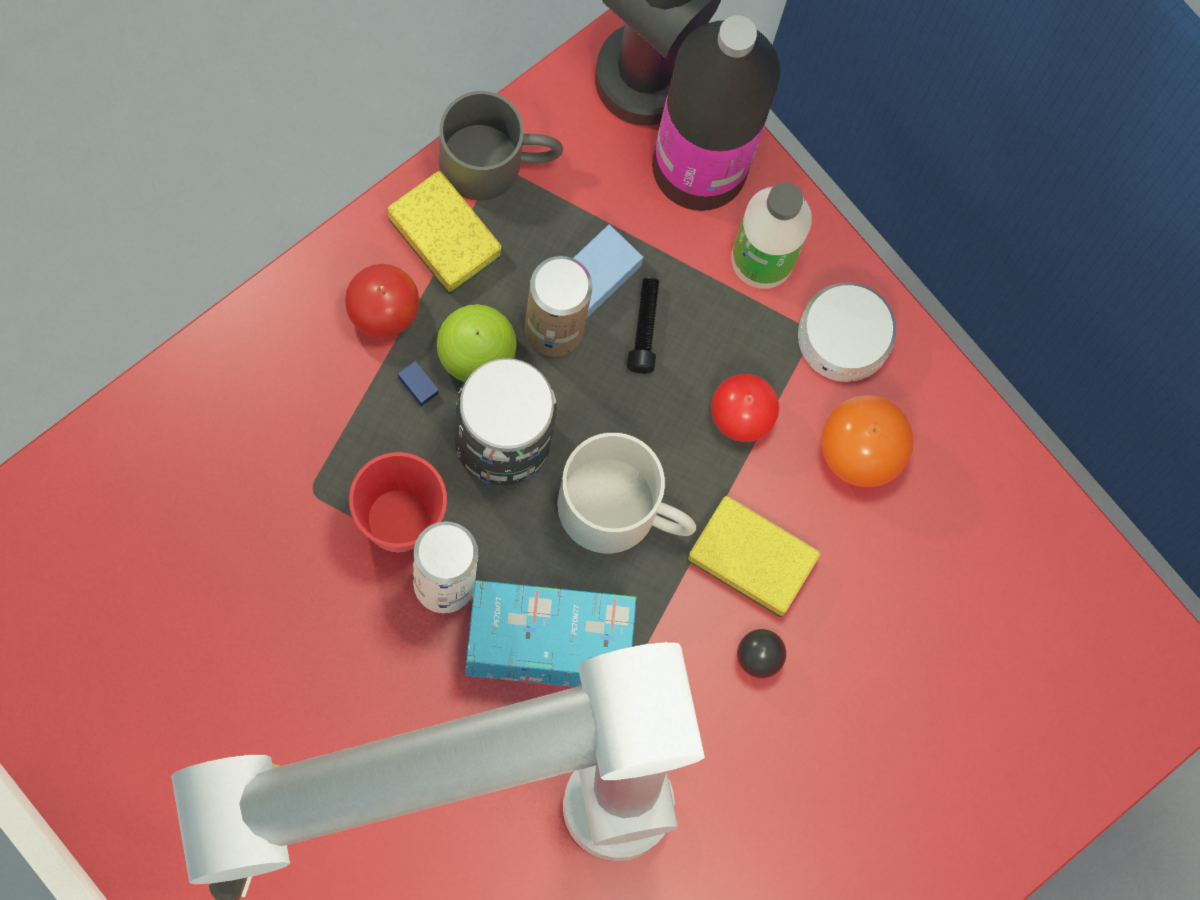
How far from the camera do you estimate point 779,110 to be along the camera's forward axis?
3.353m

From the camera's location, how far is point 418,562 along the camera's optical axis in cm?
235.8

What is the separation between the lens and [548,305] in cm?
241.8

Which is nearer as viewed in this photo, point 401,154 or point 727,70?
point 727,70

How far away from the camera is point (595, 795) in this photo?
2317mm

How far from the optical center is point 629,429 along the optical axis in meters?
2.535

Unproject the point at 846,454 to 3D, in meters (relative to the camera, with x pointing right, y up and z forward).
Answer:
(0.214, -0.004, 2.476)

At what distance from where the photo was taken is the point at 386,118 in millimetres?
3341

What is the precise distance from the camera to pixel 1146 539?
10.743 feet

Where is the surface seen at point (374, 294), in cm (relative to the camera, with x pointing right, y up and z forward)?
(-19.7, 13.6, 248.8)

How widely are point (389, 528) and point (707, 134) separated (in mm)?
442

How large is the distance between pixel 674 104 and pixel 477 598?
0.450 metres

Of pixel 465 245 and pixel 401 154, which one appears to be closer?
pixel 465 245

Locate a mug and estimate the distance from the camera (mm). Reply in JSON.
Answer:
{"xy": [487, 145], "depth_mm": 2588}

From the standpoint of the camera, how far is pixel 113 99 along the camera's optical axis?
3325mm

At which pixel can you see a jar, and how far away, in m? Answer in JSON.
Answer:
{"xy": [504, 421], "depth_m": 2.400}

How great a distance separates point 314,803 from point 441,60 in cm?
155.6

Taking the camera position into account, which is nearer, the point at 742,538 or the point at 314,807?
the point at 314,807

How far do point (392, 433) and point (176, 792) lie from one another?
57.3 centimetres
